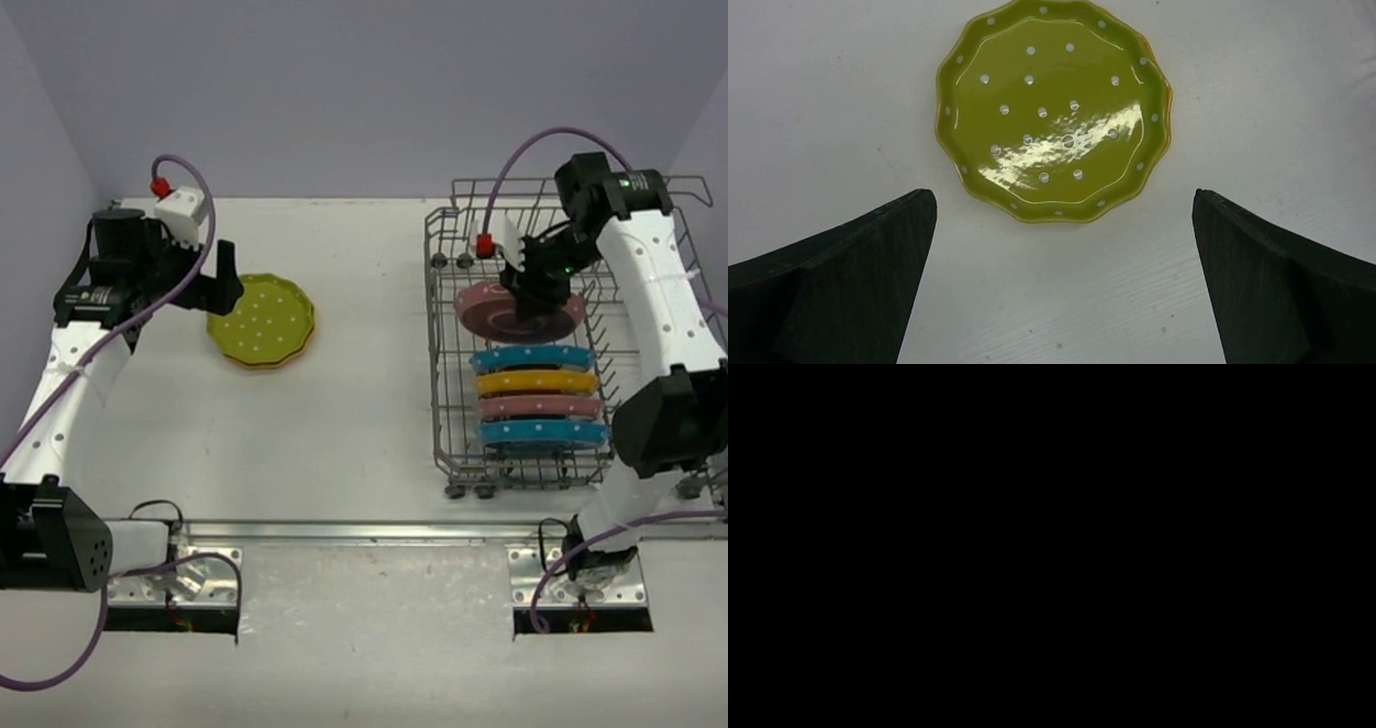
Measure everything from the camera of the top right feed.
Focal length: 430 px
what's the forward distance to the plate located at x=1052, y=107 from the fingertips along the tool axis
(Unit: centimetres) 17.6
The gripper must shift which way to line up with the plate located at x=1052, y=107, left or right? left
